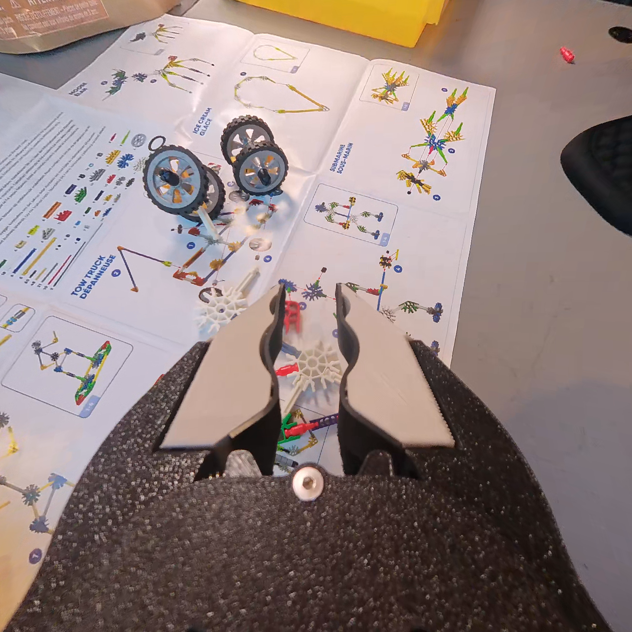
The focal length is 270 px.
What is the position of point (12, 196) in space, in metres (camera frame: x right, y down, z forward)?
(-0.259, -0.102, 0.226)

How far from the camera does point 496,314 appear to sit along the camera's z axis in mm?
201

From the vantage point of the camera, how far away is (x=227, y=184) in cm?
24.0

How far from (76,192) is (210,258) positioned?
0.463ft

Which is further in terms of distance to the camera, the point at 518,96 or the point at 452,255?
the point at 518,96

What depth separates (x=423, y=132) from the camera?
0.267 meters

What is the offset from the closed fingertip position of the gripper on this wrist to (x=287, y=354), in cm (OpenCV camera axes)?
(-2.0, 4.2, 3.5)

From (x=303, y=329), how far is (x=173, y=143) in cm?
22.4

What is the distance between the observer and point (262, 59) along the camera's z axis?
11.82 inches

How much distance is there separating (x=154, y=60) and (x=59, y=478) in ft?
1.331

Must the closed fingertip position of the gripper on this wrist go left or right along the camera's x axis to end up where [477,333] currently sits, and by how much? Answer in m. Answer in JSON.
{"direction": "right", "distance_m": 0.120}

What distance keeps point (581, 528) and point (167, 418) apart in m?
0.234

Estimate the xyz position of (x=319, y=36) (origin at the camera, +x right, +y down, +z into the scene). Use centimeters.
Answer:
(0.5, -33.6, 31.9)

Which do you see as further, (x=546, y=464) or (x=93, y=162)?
(x=93, y=162)

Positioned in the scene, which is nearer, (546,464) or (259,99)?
(546,464)

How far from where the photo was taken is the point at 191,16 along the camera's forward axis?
0.330 m

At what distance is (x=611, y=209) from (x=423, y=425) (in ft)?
0.988

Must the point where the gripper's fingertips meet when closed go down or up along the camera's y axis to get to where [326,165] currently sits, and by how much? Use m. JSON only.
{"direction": "up", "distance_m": 0.128}

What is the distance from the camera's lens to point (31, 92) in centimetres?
27.0

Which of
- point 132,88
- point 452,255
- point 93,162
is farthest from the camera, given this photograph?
point 132,88

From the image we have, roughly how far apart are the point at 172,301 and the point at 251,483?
18.1 centimetres

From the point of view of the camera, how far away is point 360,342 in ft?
0.313

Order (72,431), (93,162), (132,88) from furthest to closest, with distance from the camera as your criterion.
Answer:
(132,88)
(93,162)
(72,431)

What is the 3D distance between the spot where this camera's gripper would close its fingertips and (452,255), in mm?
135

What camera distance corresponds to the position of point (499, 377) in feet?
0.607

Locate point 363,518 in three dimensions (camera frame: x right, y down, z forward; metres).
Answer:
(0.009, 0.036, 0.047)

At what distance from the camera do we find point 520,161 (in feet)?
0.839
